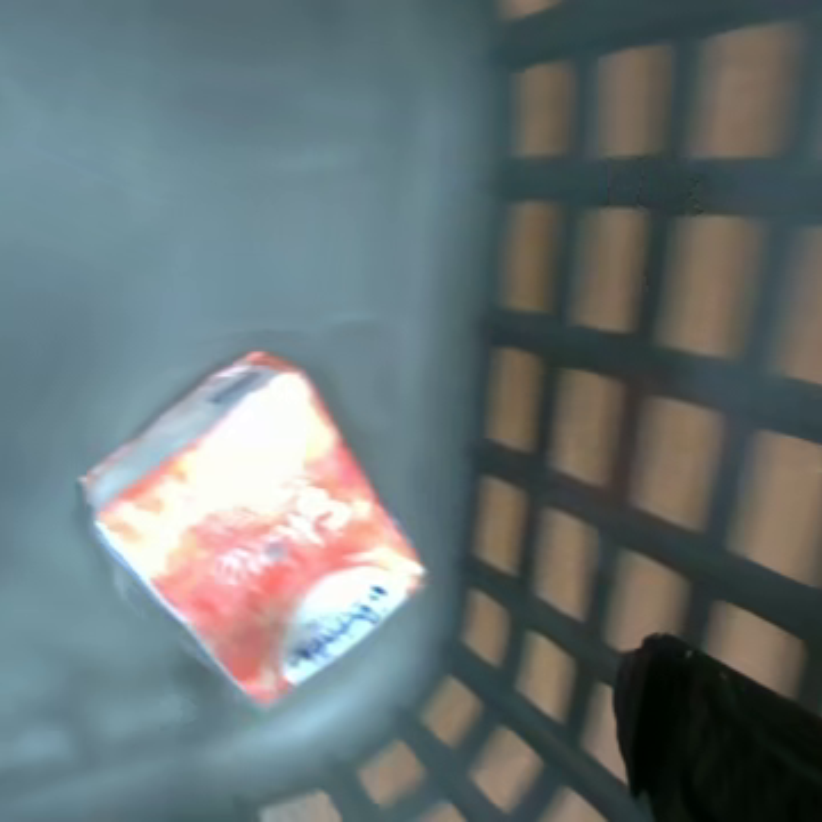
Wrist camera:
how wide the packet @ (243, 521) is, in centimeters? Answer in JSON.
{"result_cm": 5.3}
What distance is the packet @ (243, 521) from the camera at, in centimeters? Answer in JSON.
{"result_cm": 16.2}
